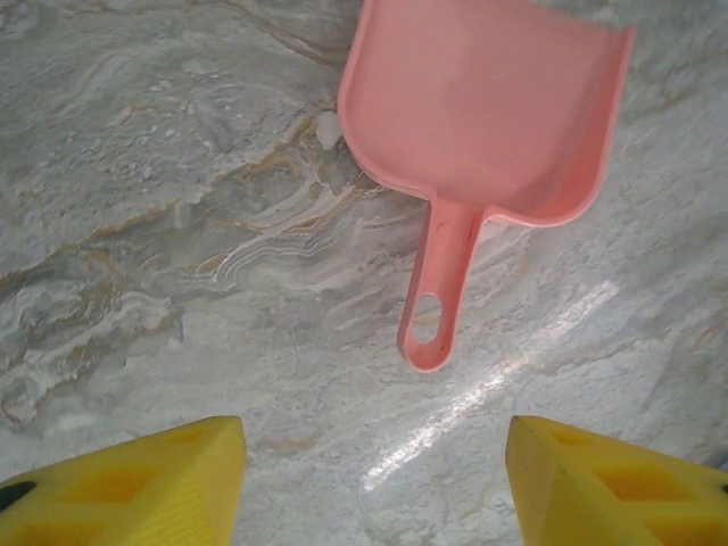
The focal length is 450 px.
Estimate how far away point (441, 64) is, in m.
0.23
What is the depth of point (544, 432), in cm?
8.0
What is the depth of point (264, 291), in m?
0.23
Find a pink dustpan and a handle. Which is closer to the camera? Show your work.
Pink dustpan: at (479, 105), depth ≈ 23.9 cm
Handle: at (453, 224), depth ≈ 21.6 cm
Compare the depths: 21.6 < 23.9
Closer: handle
